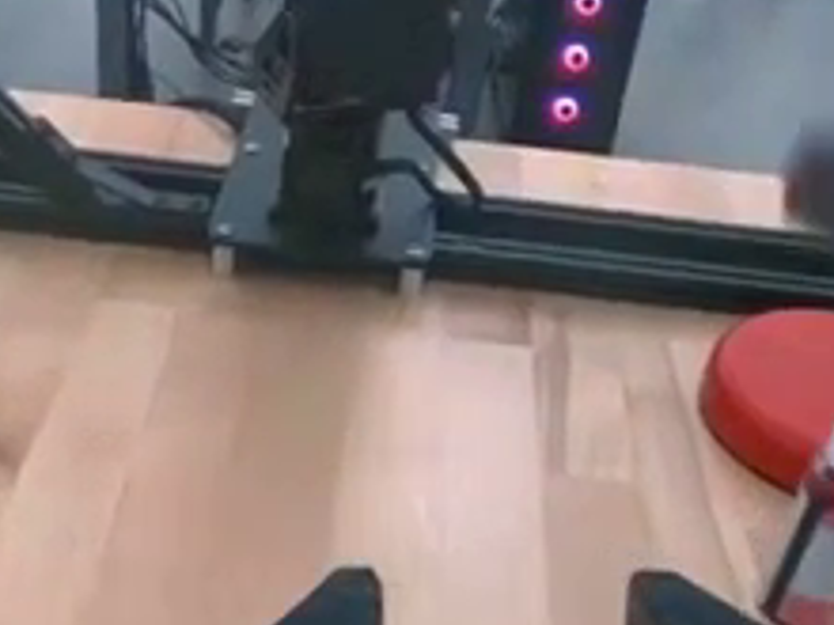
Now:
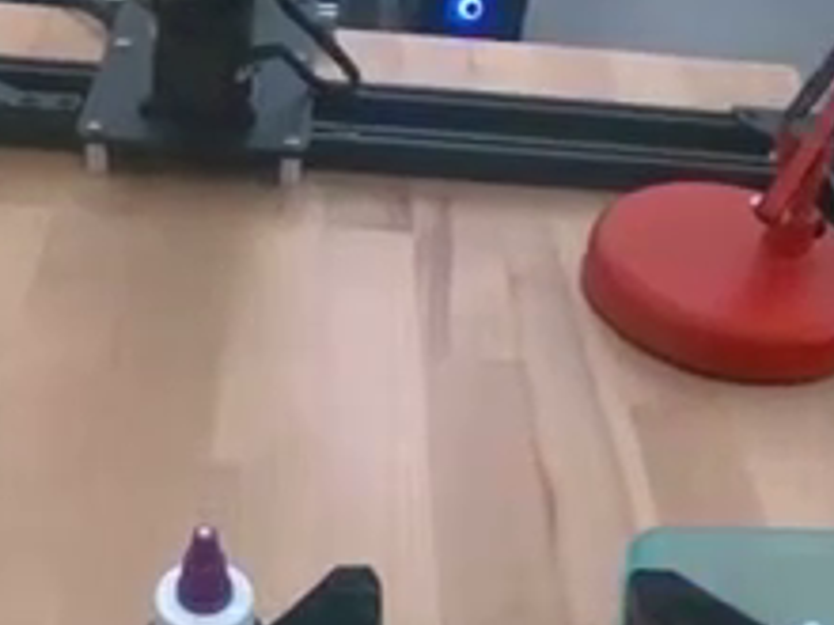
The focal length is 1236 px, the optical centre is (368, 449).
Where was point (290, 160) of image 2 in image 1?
[411, 271]
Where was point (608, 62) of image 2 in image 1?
[723, 183]
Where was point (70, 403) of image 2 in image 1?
[193, 503]
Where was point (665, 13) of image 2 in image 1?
[759, 122]
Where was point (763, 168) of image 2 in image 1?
out of view
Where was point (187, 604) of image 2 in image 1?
out of view
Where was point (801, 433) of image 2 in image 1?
out of view
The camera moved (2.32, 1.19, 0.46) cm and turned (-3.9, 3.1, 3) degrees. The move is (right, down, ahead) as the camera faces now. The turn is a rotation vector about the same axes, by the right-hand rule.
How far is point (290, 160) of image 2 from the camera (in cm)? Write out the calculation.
Same point in image 1: (411, 271)
Lens distortion: small
With the camera's turn undone = (411, 271) rotated by (3.9, -3.1, -3) degrees = (333, 184)
Disparity in x = 333 - 290 = 43 px
Pixels from centre = 333 - 368 = -35 px
Depth = (focal length × move right - pixels from centre × move ahead) / disparity = (1236 × 2.32 - (-35) × 0.46) / 43 = (2867.52 - (-16.1)) / 43 = 2883.62 / 43 = 67.1 cm
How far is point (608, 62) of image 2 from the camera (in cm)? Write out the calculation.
Same point in image 1: (723, 183)
Lens distortion: small
With the camera's turn undone = (723, 183) rotated by (3.9, -3.1, -3) degrees = (641, 81)
Disparity in x = 641 - 608 = 33 px
Pixels from centre = 641 - 368 = 273 px
Depth = (focal length × move right - pixels from centre × move ahead) / disparity = (1236 × 2.32 - 273 × 0.46) / 33 = (2867.52 - 125.58) / 33 = 2741.94 / 33 = 83.1 cm
